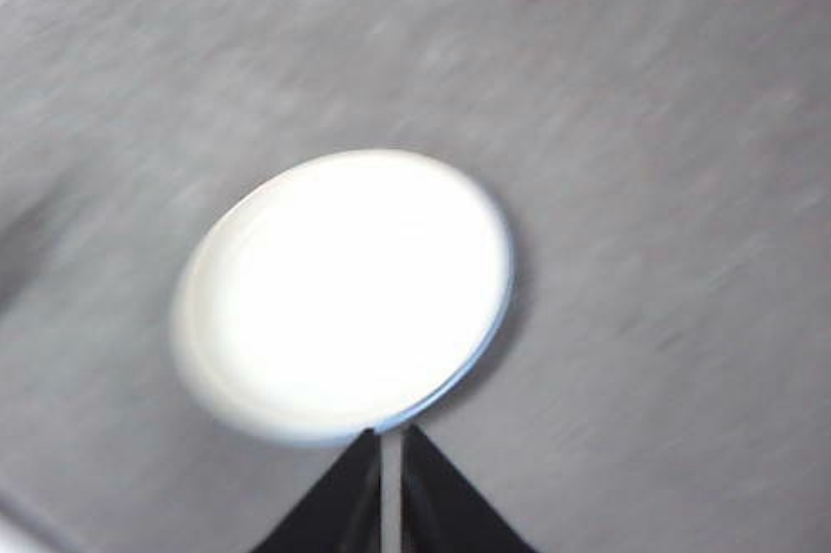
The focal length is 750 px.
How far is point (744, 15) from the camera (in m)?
0.537
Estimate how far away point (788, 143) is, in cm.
47.1
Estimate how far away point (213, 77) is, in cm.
65.1
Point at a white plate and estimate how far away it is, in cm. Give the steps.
Location: (342, 295)
Endpoints: (202, 402), (483, 191)
Size in the image = √((483 − 202)² + (402 − 191)²) = 351 px
Real size ≈ 22.4 cm
Depth = focal length × real size ÷ size in the image = 750 × 22.4 ÷ 351 = 47.9 cm
